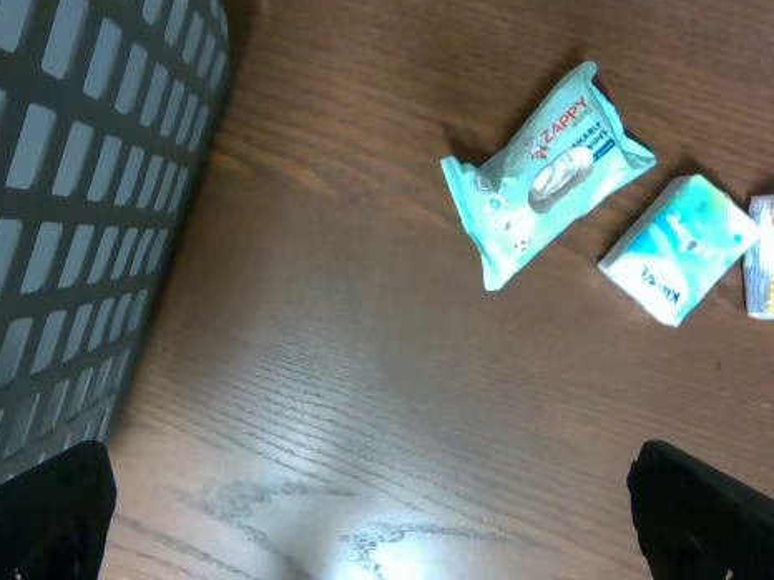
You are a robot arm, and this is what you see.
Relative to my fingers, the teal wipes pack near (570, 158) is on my right.
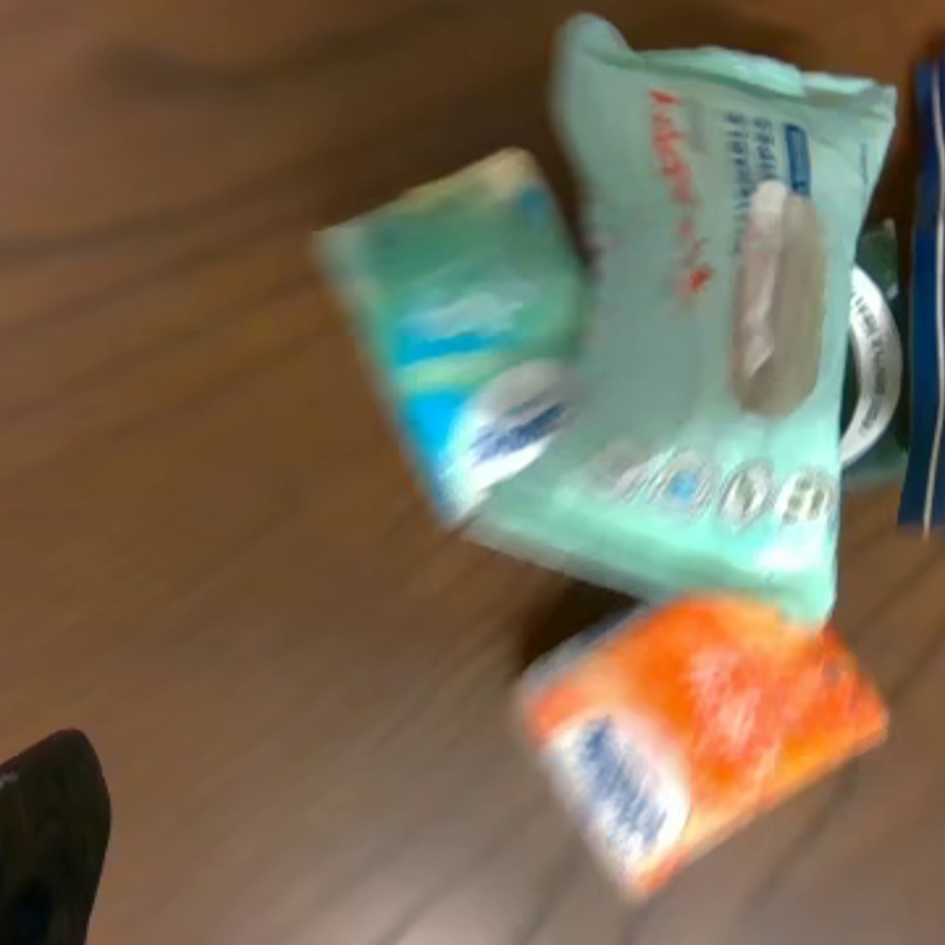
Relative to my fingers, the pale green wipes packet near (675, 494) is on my right.
